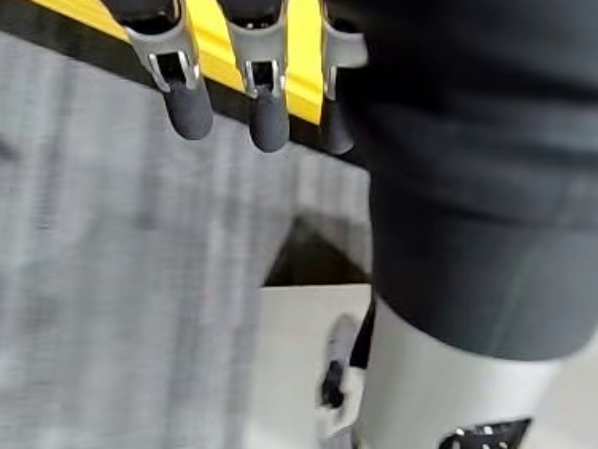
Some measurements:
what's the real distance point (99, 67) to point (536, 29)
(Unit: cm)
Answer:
about 69.3 centimeters
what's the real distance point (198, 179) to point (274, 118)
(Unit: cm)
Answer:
about 54.7 centimeters
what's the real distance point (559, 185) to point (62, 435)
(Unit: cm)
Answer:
about 63.8 centimeters
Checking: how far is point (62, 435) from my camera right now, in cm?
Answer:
about 55.5 centimeters
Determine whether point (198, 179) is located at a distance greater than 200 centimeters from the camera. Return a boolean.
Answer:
false
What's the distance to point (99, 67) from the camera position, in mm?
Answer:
about 655 millimeters
